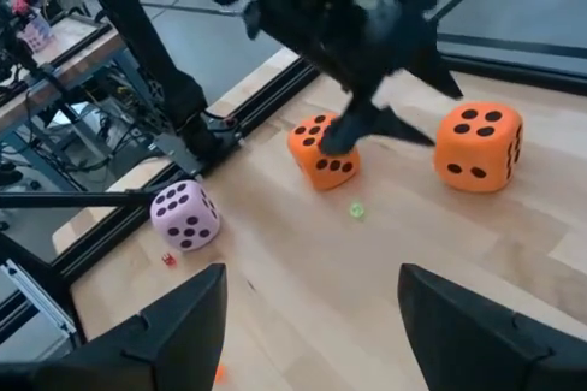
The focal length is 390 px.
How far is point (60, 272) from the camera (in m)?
0.684
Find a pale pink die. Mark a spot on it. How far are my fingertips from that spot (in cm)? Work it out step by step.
Where the fingertips would meet: pixel (319, 281), depth ≈ 10.9 cm
Pale pink die: pixel (182, 211), depth ≈ 56.0 cm
Forward = object depth - fingertip depth = 56.0 - 10.9 = 45.1 cm
Right of the fingertips ≈ -15.2 cm
Down from the fingertips ≈ -2.4 cm
Straight-line distance = √(forward² + right² + down²) = √(45.1² + (-15.2)² + (-2.4)²) = 47.7 cm
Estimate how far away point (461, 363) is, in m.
0.077
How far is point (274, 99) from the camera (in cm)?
77.9
